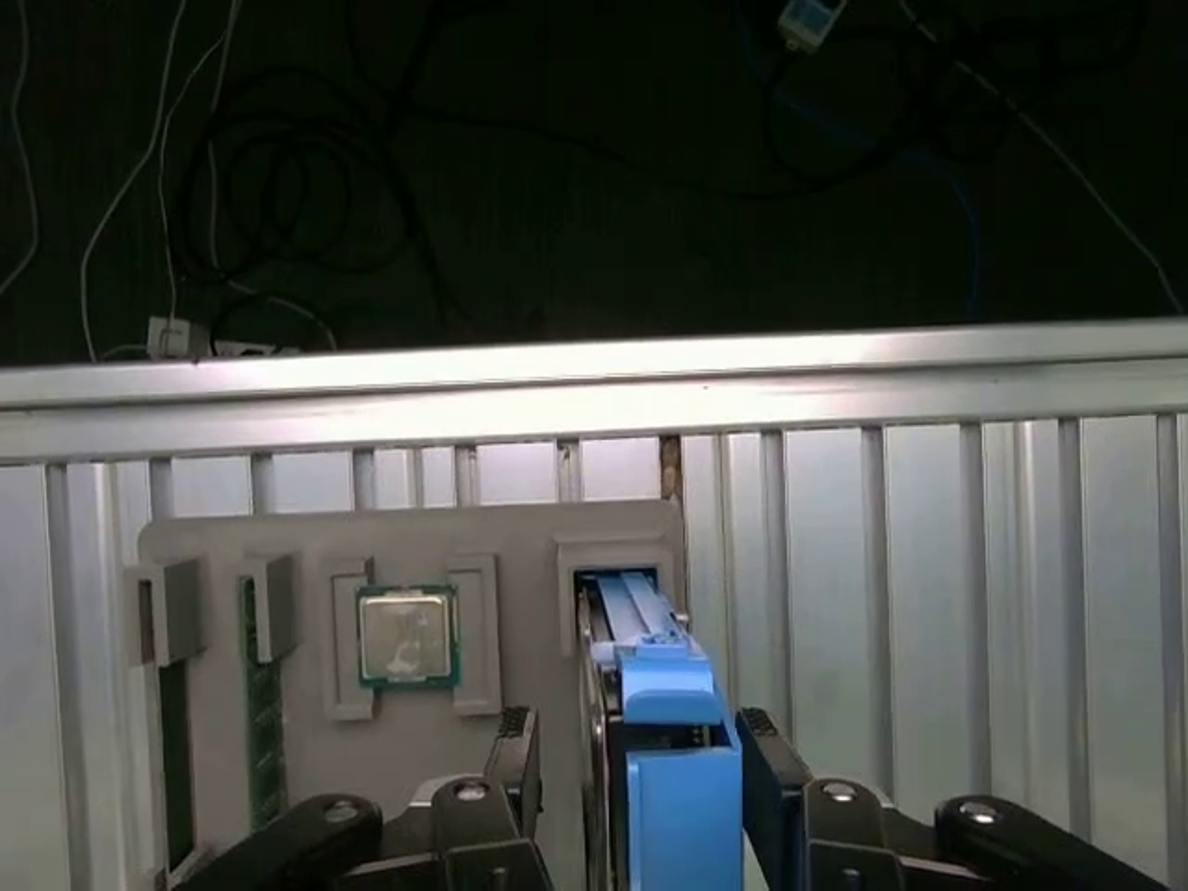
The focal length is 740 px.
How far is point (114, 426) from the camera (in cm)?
28.0
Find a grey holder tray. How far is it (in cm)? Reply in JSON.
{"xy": [223, 539], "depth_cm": 27.2}
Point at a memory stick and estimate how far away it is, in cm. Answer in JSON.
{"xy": [262, 706], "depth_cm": 25.8}
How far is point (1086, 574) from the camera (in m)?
0.287
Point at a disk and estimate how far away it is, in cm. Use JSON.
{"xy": [661, 743], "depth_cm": 13.1}
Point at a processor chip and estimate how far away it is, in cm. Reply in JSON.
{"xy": [405, 635], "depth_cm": 26.3}
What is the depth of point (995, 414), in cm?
28.6
